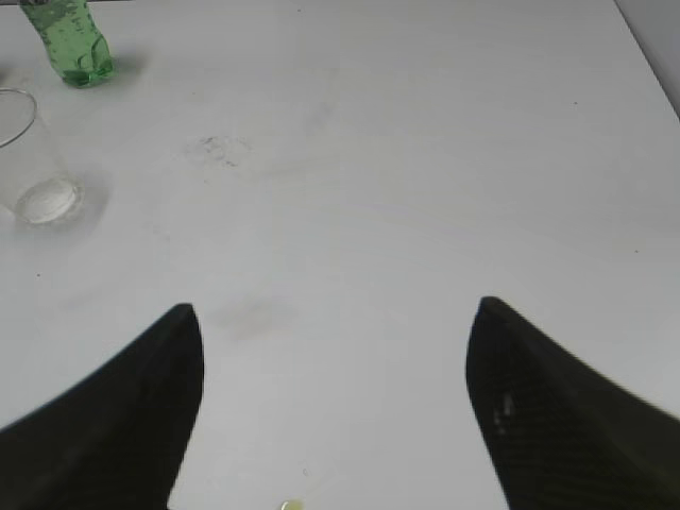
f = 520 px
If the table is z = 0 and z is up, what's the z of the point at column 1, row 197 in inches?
roughly 1.3 in

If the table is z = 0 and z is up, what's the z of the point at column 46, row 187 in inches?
roughly 1.2 in

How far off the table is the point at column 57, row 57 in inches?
roughly 1.3 in

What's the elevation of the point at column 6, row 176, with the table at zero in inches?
roughly 2.3 in

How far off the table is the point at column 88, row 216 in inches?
roughly 0.0 in

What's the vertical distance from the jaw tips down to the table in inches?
roughly 8.6 in

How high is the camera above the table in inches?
roughly 13.0 in

